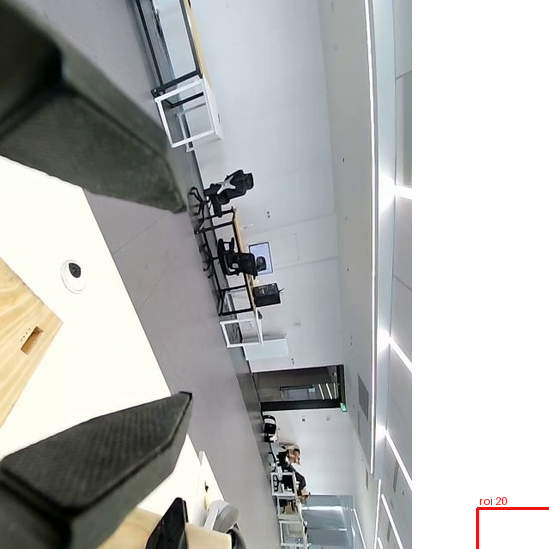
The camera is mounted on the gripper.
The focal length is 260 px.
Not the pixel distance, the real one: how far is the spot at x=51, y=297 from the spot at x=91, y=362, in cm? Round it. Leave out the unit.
13
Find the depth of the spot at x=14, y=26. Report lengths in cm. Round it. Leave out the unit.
4
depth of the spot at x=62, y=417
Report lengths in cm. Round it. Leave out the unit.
37
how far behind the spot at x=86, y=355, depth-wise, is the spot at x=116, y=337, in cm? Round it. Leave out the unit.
7
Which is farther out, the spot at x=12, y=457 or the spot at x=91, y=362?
spot at x=91, y=362
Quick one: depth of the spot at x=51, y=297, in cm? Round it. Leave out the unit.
38
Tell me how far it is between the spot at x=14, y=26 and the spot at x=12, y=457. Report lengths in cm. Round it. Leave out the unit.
9
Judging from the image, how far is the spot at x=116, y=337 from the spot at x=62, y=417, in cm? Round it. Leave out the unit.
17
